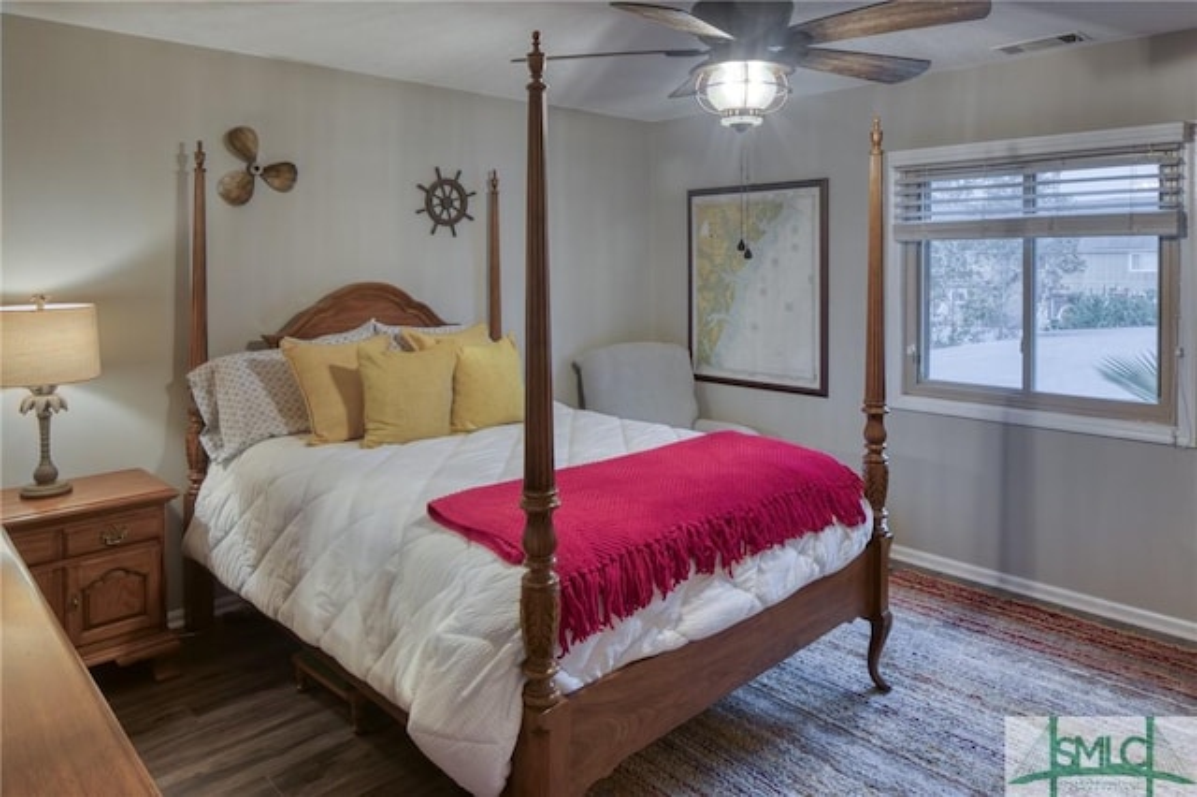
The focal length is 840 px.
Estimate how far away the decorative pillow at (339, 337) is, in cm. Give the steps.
Opposite edges: (308, 341), (376, 320)
Real size ≈ 31.2 cm
Apparent size = √((376 - 308)² + (341 - 320)²) = 71 px
Distance from the camera = focal length · real size / apparent size = 840 · 31.2 / 71 = 369.1 cm
